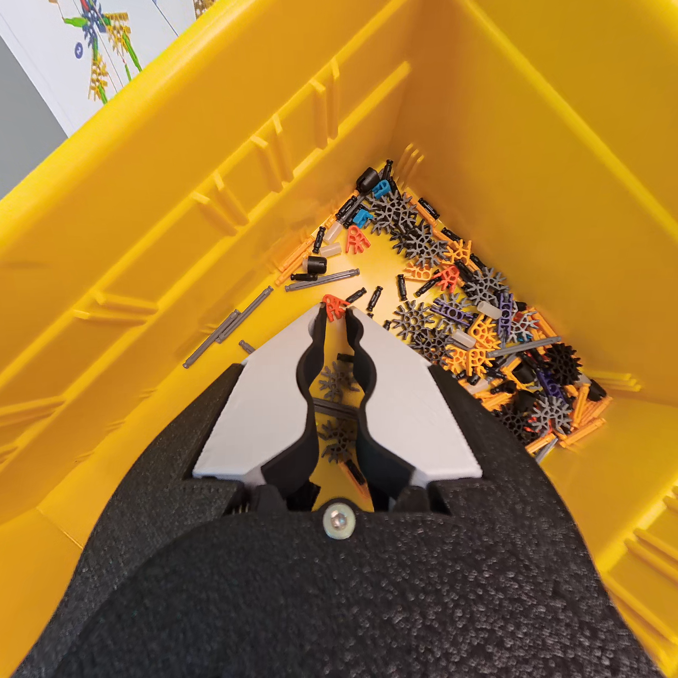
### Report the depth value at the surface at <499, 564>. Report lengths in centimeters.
4.7 cm.

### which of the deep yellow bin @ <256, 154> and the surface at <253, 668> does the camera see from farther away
The deep yellow bin @ <256, 154>.

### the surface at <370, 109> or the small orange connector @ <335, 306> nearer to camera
The surface at <370, 109>.

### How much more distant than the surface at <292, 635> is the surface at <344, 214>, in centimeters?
11.2 cm.

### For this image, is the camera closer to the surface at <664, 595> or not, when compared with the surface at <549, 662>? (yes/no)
No.

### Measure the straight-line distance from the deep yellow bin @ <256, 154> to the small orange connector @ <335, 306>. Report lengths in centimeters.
8.1 cm.

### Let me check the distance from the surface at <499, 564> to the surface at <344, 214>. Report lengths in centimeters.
14.9 cm.

